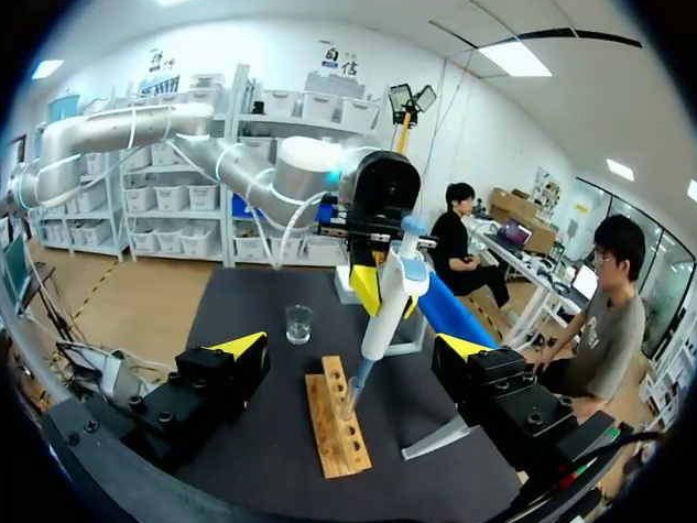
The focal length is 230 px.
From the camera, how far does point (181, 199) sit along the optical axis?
164.0 cm

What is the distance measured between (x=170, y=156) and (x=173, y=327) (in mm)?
1376

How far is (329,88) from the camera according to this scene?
181.4cm

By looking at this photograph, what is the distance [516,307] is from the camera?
7.382 ft

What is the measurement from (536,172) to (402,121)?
116.31 inches

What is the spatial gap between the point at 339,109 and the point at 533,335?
287.5 centimetres

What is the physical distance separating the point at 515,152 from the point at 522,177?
477 millimetres

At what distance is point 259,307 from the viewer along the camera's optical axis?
64.0cm

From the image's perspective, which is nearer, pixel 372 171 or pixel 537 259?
pixel 372 171

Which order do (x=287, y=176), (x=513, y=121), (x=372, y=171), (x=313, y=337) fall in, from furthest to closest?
(x=513, y=121), (x=313, y=337), (x=287, y=176), (x=372, y=171)

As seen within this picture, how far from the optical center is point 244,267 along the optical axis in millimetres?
2076

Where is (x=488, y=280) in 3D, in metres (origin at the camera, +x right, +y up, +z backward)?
(1.186, -0.166, -1.719)

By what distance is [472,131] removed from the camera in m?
2.32

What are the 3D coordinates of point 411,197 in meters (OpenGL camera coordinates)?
(0.066, 0.067, -0.233)

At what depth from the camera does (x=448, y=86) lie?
6.460 feet

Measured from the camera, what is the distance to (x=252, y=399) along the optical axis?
0.39 metres

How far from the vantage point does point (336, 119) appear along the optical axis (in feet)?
5.43

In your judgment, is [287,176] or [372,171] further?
[287,176]

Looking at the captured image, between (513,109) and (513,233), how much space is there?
7.159 feet

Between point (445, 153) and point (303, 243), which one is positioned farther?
point (445, 153)

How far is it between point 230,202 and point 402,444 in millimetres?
1941

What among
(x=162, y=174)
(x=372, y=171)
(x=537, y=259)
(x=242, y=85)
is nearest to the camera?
(x=372, y=171)

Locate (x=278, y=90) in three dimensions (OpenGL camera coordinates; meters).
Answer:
(-0.560, 1.328, -1.399)
